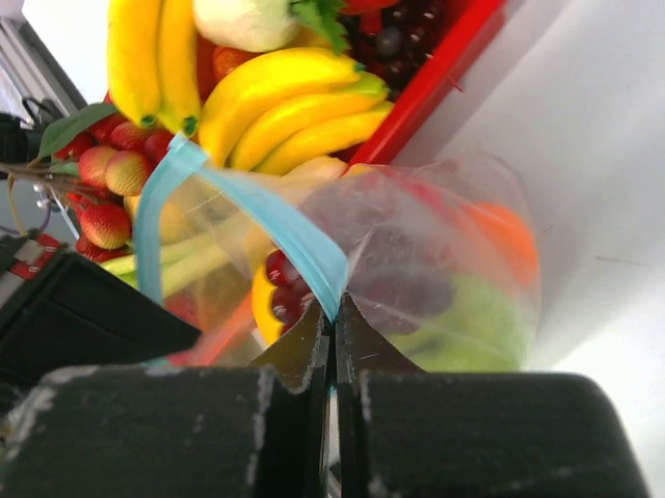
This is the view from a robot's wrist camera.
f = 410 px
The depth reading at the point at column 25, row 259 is 167 millimeters.
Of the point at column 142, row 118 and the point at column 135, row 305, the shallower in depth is the point at column 135, row 305.
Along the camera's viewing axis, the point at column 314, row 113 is 320 millimeters out.
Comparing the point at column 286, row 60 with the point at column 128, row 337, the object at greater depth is the point at column 286, row 60.
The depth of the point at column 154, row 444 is 31 millimeters.
